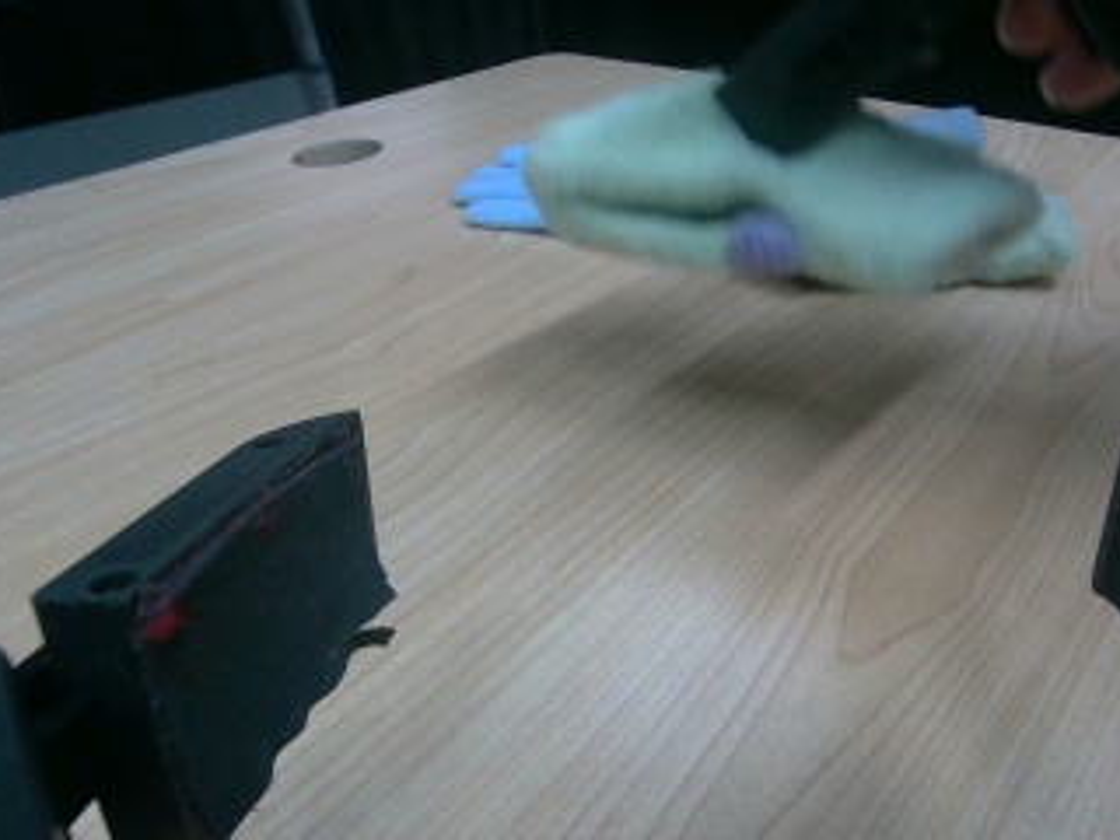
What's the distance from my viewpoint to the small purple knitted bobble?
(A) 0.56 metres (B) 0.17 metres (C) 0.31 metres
B

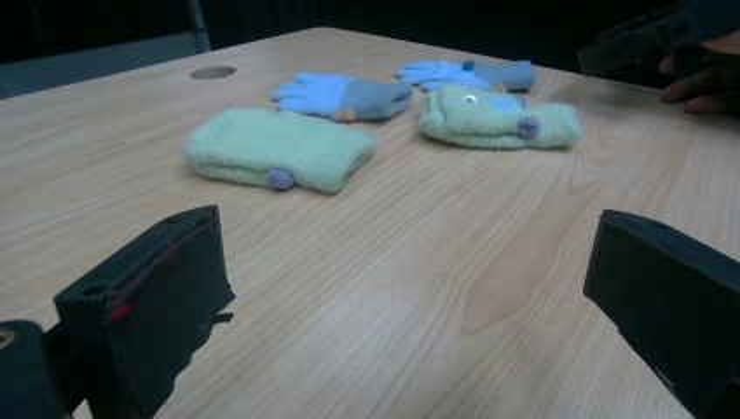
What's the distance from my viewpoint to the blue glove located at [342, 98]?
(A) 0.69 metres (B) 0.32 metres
B

